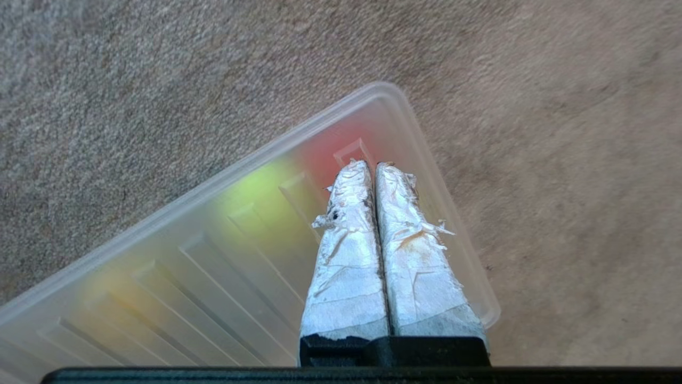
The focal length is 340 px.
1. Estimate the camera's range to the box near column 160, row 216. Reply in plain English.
From the lens, the box near column 160, row 216 is about 26.4 centimetres away.
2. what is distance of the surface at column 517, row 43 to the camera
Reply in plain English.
The surface at column 517, row 43 lies at roughly 28.7 centimetres from the camera.
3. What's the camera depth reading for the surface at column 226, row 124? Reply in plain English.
The surface at column 226, row 124 is at a depth of 25.7 centimetres.
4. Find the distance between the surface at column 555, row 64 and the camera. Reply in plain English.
The distance between the camera and the surface at column 555, row 64 comes out to 29.9 centimetres.
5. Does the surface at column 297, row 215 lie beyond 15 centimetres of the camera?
yep
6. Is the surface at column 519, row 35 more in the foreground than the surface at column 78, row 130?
nope
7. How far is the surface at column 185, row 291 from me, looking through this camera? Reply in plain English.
The camera depth at the surface at column 185, row 291 is 27.9 centimetres.
